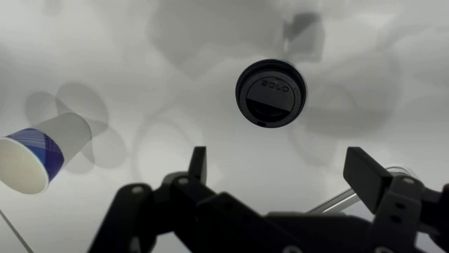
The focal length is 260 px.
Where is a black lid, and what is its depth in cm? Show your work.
Pixel: (270, 88)
Opposite edges: (235, 93), (306, 93)
Apparent size = 306 − 235 = 71 px
Actual size ≈ 7.9 cm
Distance = focal length × actual size ÷ apparent size = 260 × 7.9 ÷ 71 = 28.9 cm
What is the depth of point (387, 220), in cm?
8.4
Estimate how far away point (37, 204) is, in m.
0.448
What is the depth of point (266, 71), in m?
0.279
